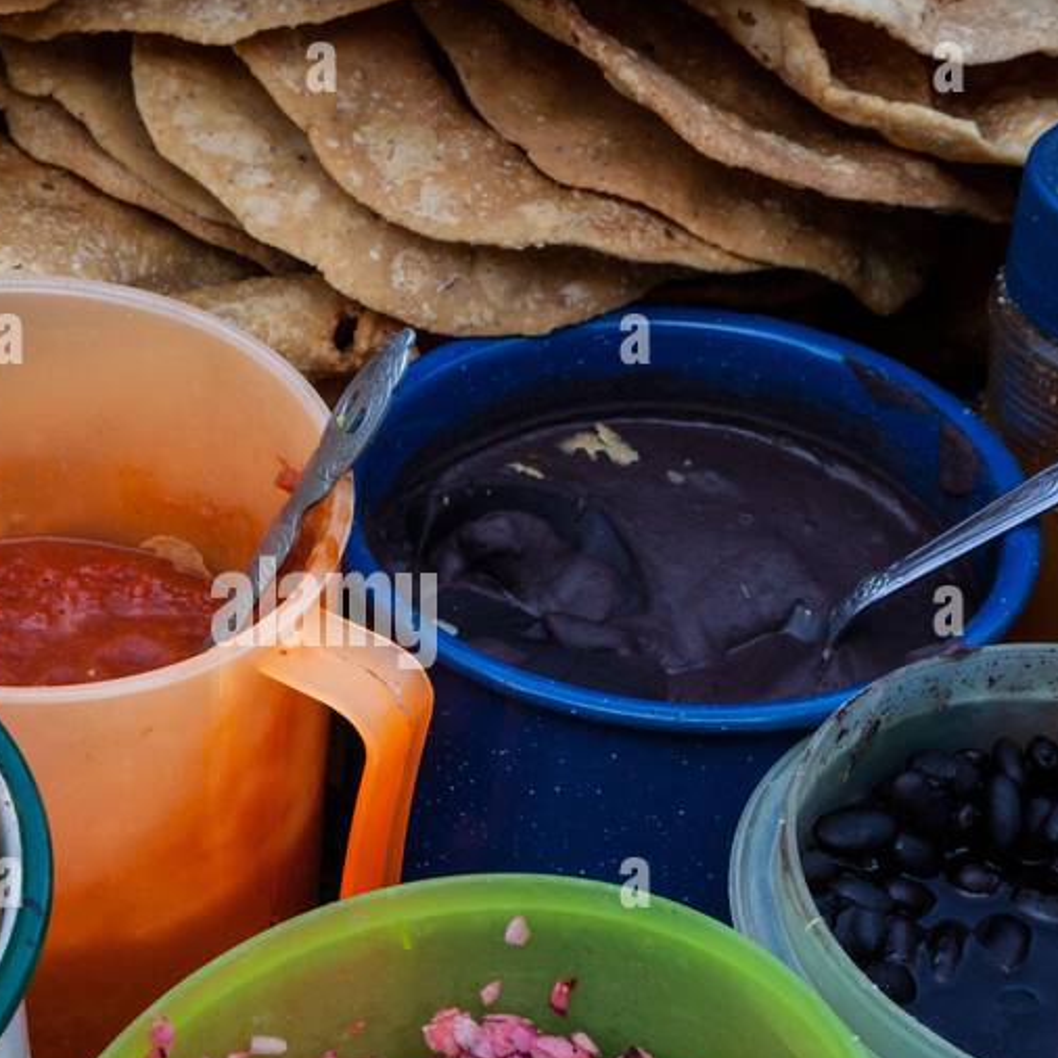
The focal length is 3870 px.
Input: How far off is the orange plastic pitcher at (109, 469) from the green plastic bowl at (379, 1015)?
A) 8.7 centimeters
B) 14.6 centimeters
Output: B) 14.6 centimeters
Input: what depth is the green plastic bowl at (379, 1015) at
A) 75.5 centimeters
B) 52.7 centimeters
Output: A) 75.5 centimeters
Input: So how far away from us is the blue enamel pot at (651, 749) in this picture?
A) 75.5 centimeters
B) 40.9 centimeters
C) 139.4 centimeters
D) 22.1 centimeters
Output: A) 75.5 centimeters
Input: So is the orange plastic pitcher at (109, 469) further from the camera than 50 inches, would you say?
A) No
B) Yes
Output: A) No
